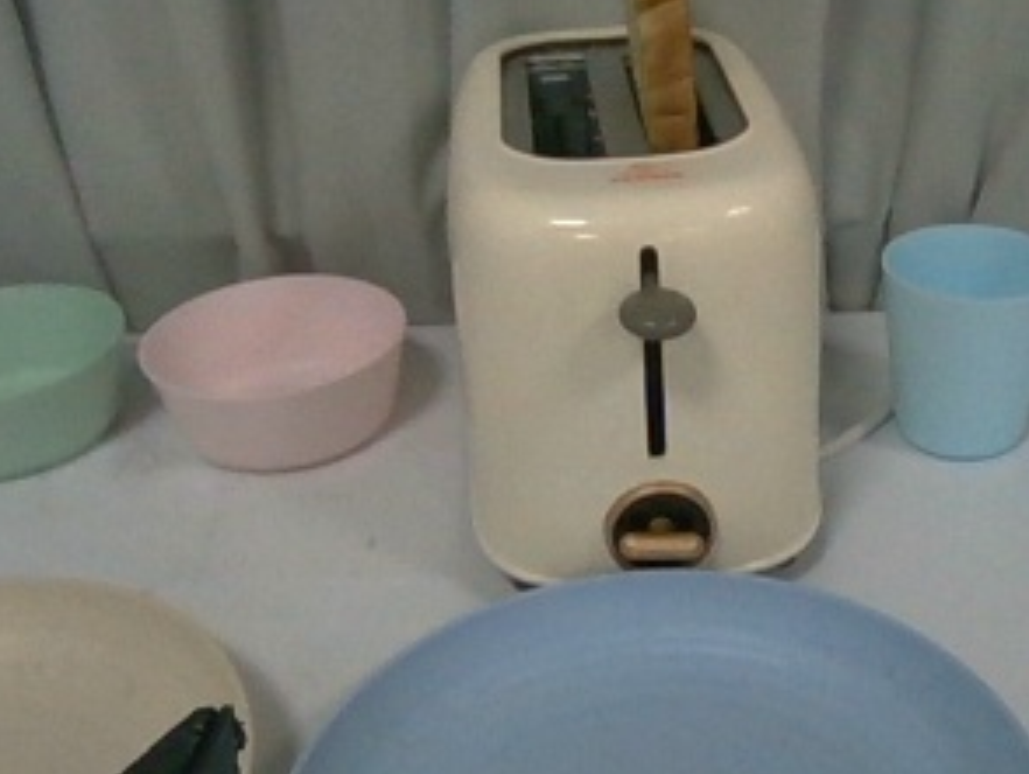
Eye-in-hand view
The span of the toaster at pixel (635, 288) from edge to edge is 12.3 cm.
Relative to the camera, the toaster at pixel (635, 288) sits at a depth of 44.6 cm.
